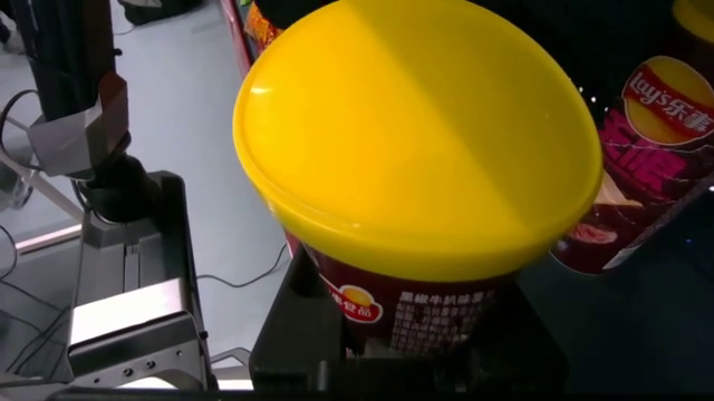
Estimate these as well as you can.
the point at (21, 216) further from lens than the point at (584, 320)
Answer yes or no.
Yes.
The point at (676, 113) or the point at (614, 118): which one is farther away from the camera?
The farther one is the point at (614, 118).
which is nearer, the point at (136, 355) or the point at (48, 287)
It looks like the point at (136, 355) is nearer.
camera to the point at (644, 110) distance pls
Maybe 20.2 centimeters.
